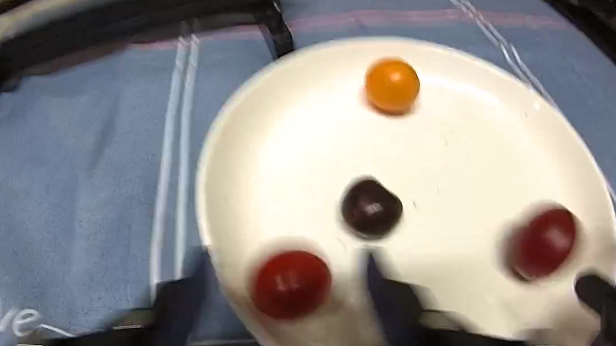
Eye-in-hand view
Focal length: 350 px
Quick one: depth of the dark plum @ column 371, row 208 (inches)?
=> 6.5 inches, roughly.
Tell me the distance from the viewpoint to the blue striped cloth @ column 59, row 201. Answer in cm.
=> Close to 19.9 centimetres.
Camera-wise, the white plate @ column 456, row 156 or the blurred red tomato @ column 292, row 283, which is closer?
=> The blurred red tomato, it seems.
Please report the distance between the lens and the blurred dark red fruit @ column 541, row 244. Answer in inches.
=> It's about 5.3 inches away.
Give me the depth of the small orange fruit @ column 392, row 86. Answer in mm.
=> It's 221 millimetres away.
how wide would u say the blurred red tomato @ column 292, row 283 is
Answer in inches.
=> My estimate is 1.3 inches.
